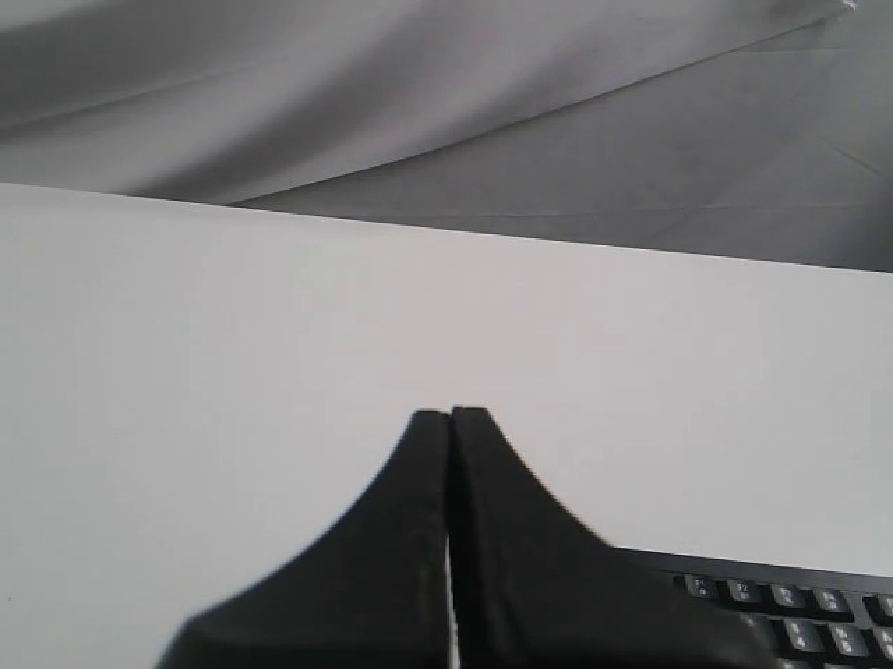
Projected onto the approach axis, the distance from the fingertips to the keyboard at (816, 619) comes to 12 cm.
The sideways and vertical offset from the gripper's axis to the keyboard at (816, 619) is 15 cm to the right and 15 cm down.
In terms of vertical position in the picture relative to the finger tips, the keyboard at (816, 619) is further down.
